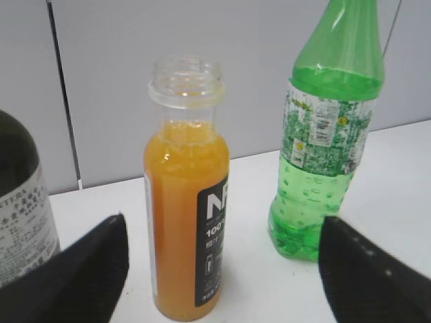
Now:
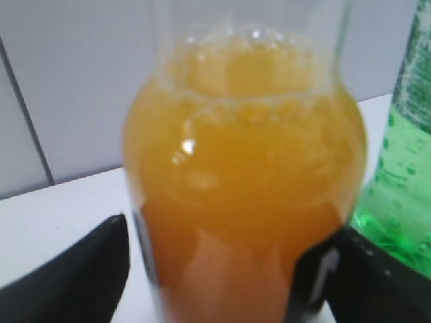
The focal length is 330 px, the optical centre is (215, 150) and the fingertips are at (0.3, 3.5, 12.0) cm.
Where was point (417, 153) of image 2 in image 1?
[287, 173]
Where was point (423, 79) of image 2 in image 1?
[286, 137]
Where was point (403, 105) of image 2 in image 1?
[282, 151]
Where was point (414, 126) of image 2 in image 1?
[285, 160]
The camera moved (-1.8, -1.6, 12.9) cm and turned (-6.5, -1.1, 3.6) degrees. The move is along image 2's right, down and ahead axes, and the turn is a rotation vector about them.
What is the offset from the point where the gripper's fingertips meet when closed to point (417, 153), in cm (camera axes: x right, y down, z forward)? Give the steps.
In image 1: (287, 173)
Lens distortion: small
Corrected for the turn = (287, 173) rotated by (6.5, 1.1, -3.6) degrees = (294, 131)
Shift in x = 294 − 417 = -123 px
Pixels from centre = 294 − 215 = 79 px
Depth = (focal length × move right − pixels from centre × move ahead) / shift = (330 × (-1.8) − 79 × 12.9) / (-123) = (-594 − 1019.1) / (-123) = -1613.1 / (-123) = 13.1 cm
Right of the camera = (x − centre x) × depth / focal length = (417 − 215) × 13.1 / 330 = 8.0 cm
Down from the camera = (y − centre y) × depth / focal length = (153 − 150) × 13.1 / 330 = 0.1 cm
Offset = (right, down, depth) − fingertips = (8.0, 0.1, 13.1) − (0.3, 3.5, 12.0) = (7.7, -3.4, 1.1) cm
Would the fingertips close on that exact spot? no
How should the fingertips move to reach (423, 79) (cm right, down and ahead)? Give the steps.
In image 1: (286, 137)
Lens distortion: small
Corrected for the turn = (286, 137) rotated by (6.5, 1.1, -3.6) degrees = (291, 94)
Shift in x = 291 − 423 = -132 px
Pixels from centre = 291 − 215 = 76 px
Depth = (focal length × move right − pixels from centre × move ahead) / shift = (330 × (-1.8) − 76 × 12.9) / (-132) = (-594 − 980.4) / (-132) = -1574.4 / (-132) = 11.9 cm
Right of the camera = (x − centre x) × depth / focal length = (423 − 215) × 11.9 / 330 = 7.5 cm
Down from the camera = (y − centre y) × depth / focal length = (79 − 150) × 11.9 / 330 = -2.6 cm
Offset = (right, down, depth) − fingertips = (7.5, -2.6, 11.9) − (0.3, 3.5, 12.0) = (7.2, -6.1, -0.1) cm
Would the fingertips close on that exact spot? no
